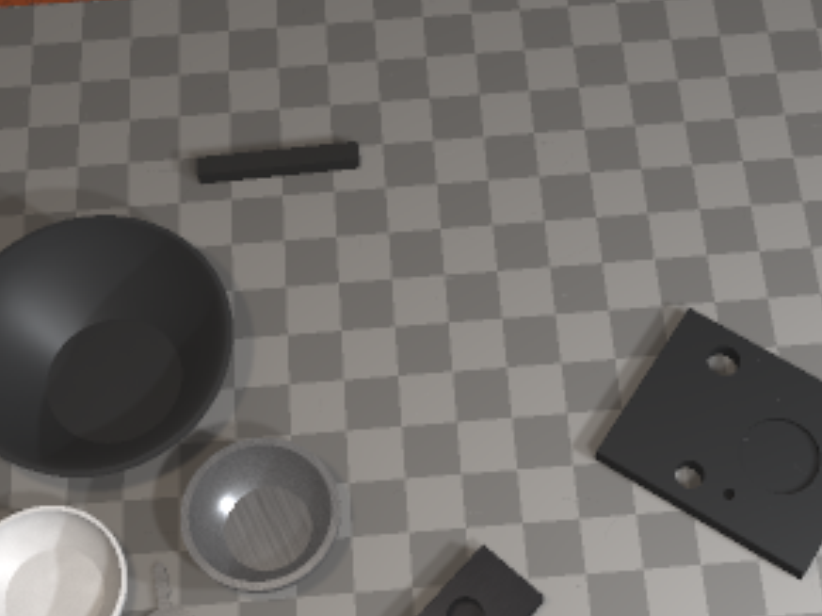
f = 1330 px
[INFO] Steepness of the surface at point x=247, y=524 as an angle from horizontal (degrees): 0
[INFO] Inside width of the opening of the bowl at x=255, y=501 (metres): 0.074
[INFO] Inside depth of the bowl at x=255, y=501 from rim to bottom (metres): 0.028
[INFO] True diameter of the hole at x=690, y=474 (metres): 0.016
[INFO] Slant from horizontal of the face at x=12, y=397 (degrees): 50
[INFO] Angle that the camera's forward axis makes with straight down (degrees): 27
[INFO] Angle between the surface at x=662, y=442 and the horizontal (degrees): 0
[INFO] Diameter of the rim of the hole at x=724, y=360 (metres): 0.018
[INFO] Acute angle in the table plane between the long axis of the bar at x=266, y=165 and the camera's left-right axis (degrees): 5
